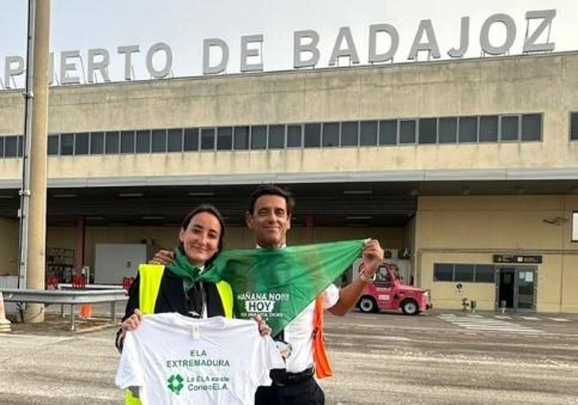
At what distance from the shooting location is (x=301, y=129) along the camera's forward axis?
34.2 meters

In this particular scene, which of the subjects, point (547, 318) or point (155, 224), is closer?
point (547, 318)

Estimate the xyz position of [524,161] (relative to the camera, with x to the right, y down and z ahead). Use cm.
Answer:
(1125, -195, 3045)

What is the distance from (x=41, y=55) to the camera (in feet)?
55.4

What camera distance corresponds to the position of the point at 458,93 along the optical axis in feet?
105

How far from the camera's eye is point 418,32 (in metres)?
35.6

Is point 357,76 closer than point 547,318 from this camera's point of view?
No

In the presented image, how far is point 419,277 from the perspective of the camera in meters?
31.9

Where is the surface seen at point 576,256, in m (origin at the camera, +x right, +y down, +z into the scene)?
(13.72, 2.59, 30.36)

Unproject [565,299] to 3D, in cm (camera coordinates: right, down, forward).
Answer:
(1318, 464, 3039)

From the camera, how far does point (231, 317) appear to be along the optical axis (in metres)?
3.31

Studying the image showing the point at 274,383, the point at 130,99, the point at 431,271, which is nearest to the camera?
the point at 274,383

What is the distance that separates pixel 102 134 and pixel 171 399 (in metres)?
36.7

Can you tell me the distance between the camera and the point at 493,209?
31641 millimetres

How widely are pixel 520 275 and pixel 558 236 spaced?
2576 millimetres

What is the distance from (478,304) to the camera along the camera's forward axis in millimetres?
31219

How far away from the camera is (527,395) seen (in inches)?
334

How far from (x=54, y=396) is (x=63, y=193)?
31.4 m

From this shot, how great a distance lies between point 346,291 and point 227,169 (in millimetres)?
31393

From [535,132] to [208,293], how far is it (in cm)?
3028

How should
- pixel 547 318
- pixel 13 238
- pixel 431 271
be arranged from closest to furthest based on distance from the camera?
pixel 547 318
pixel 431 271
pixel 13 238

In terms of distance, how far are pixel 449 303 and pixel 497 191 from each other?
5967 mm

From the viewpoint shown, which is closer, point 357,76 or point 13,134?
point 357,76
